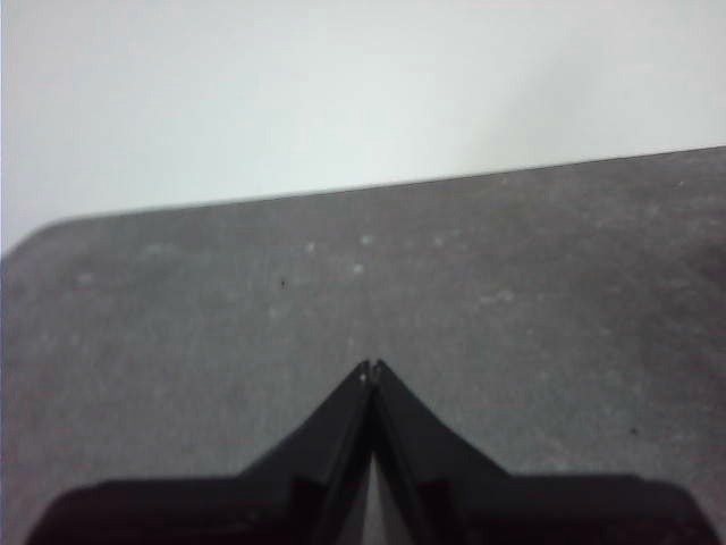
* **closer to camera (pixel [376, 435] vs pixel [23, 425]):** Pixel [376, 435].
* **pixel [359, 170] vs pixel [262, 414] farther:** Pixel [359, 170].
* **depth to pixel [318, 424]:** 4 inches.
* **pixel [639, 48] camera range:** 28 inches.
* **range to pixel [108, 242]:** 25 inches.
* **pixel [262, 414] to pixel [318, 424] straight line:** 10 inches.
